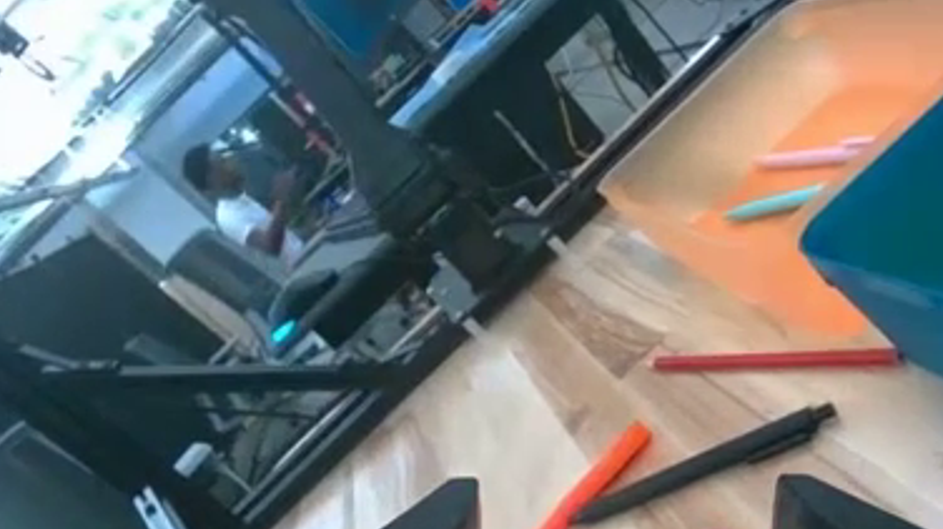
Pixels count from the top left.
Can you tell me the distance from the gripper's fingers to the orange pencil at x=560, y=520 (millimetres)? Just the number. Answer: 317
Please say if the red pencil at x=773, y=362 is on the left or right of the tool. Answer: right
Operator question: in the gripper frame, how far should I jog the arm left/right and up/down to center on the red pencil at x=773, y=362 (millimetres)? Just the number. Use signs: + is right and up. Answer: (96, -81)
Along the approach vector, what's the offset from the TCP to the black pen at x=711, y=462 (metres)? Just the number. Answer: 0.234
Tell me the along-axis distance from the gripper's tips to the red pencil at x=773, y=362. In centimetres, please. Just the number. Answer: 27.3
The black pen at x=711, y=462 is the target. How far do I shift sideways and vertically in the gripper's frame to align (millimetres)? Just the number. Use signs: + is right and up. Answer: (61, -115)
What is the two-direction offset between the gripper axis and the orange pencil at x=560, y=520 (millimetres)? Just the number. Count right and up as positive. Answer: (-7, -166)
